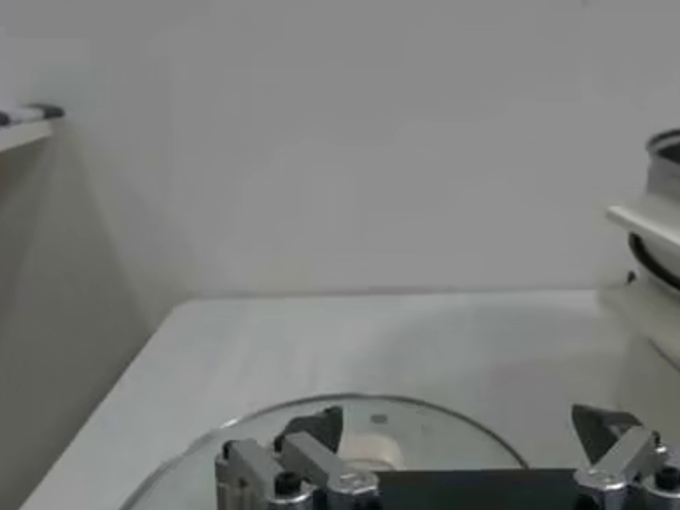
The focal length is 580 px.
nearer the camera, the point at (151, 147) or the point at (577, 39):
the point at (577, 39)
estimated depth of the point at (179, 4):
60.9 cm
the point at (156, 269) range from camera:
71.6 cm
more distant: the point at (28, 337) or the point at (551, 70):
the point at (28, 337)
the point at (179, 4) distance from the point at (577, 39):
40.4 cm
the point at (430, 294) depth from viewpoint:
67.8 cm
spatial distance the point at (28, 337) to the point at (151, 147):
29.6 cm
